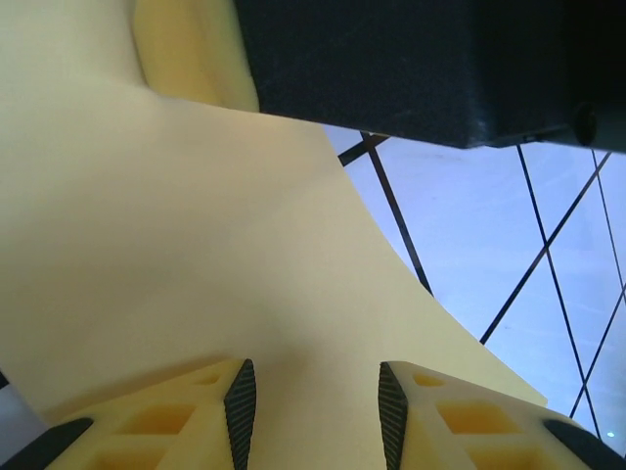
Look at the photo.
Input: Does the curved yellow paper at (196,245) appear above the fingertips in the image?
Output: Yep.
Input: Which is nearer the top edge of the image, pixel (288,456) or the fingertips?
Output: The fingertips.
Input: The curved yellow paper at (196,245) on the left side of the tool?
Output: Yep.
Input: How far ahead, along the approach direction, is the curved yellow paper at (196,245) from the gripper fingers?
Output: Approx. 12 millimetres.
